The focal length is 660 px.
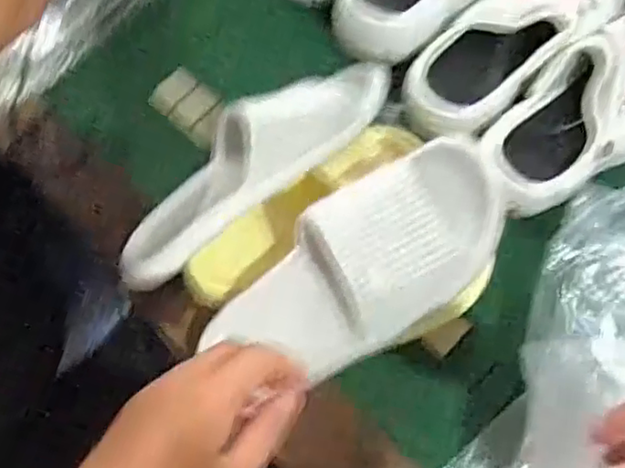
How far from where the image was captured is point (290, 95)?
0.559 m

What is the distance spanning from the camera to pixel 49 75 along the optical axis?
65.5 centimetres

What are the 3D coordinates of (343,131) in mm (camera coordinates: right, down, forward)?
(26, -87, 559)

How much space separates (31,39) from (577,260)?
0.552 m

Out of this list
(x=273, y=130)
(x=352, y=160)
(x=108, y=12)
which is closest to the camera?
(x=273, y=130)

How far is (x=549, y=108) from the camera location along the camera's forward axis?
587 mm

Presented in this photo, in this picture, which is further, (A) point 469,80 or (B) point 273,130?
(A) point 469,80

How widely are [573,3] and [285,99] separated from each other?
27.7 cm

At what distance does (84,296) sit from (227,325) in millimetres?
258

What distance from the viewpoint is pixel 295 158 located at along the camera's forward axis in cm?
55.7

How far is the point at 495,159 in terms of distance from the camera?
0.593m

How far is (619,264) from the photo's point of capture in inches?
21.35

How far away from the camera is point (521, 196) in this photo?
23.06 inches

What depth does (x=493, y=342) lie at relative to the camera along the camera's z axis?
57.5 centimetres

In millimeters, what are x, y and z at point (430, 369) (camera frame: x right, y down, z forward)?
(106, 122, 589)

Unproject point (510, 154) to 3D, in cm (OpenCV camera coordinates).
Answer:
(17.8, -7.2, 59.1)

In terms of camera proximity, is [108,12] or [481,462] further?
[108,12]

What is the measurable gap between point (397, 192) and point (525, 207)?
151 mm

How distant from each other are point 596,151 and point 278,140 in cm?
27.4

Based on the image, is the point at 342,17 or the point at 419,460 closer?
the point at 419,460

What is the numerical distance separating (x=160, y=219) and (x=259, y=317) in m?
0.136

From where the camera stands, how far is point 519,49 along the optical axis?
59.4 cm

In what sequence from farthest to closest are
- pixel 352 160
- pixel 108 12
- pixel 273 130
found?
pixel 108 12
pixel 352 160
pixel 273 130
